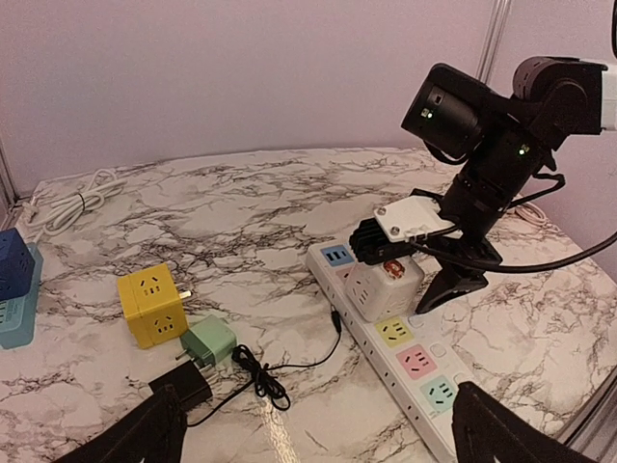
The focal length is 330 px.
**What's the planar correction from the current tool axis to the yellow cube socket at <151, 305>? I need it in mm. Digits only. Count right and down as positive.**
(-155, 86)

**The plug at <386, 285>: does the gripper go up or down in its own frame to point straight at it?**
down

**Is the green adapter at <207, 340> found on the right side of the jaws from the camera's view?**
no

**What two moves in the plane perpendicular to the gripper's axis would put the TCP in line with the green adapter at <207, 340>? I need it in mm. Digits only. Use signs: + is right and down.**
(-106, 126)

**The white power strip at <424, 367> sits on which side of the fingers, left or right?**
right

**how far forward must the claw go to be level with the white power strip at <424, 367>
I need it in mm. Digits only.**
152

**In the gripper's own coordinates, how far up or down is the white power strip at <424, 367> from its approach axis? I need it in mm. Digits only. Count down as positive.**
152

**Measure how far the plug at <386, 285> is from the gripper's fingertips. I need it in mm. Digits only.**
213

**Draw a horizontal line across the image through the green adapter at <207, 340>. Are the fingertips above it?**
no

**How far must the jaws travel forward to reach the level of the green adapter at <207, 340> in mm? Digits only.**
165

